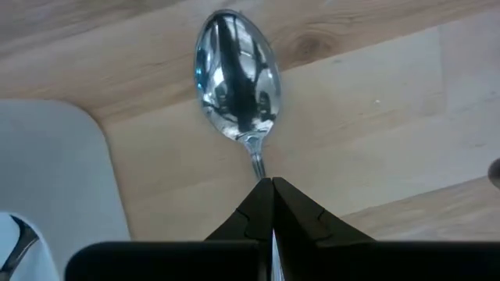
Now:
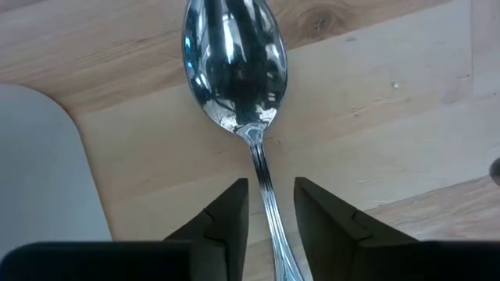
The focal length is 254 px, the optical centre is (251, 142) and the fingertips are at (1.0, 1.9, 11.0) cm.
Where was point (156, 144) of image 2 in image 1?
[170, 151]
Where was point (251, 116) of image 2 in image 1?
[251, 127]
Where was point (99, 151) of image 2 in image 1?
[122, 156]
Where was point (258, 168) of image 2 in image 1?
[257, 170]
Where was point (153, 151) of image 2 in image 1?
[167, 156]
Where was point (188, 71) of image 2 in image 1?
[198, 90]
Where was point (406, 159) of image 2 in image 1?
[391, 166]
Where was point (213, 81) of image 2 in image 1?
[218, 99]
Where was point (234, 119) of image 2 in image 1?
[236, 129]
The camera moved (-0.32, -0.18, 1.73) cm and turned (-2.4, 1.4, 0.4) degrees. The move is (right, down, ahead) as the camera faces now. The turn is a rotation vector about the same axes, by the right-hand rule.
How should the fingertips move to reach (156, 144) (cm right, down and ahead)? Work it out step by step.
Match in image 1: (170, 151)
Lens distortion: small
With the camera's turn undone = (170, 151) rotated by (2.4, -1.4, -0.4) degrees = (163, 141)
Parallax in x = 163 - 156 = 7 px, too small to triangulate
Depth: about 11.2 cm
Right of the camera = (x - centre x) * depth / focal length = (156 - 251) * 11.2 / 254 = -4.2 cm
Down from the camera = (y - centre y) * depth / focal length = (144 - 142) * 11.2 / 254 = 0.1 cm
From the fingertips = (right, down, depth) - fingertips = (-4.2, 0.1, 11.2) - (1.0, 1.9, 11.0) = (-5.2, -1.8, 0.2) cm
If I closed now, would that point be between the fingertips? no
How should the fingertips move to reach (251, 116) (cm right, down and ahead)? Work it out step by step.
Match in image 1: (251, 127)
Lens distortion: small
With the camera's turn undone = (251, 127) rotated by (2.4, -1.4, -0.4) degrees = (245, 116)
Parallax in x = 245 - 251 = -6 px, too small to triangulate
Depth: about 9.7 cm
Right of the camera = (x - centre x) * depth / focal length = (251 - 251) * 9.7 / 254 = 0.0 cm
Down from the camera = (y - centre y) * depth / focal length = (116 - 142) * 9.7 / 254 = -1.0 cm
From the fingertips = (right, down, depth) - fingertips = (0.0, -1.0, 9.7) - (1.0, 1.9, 11.0) = (-1.0, -2.9, -1.3) cm
If I closed now, would that point be between the fingertips? no
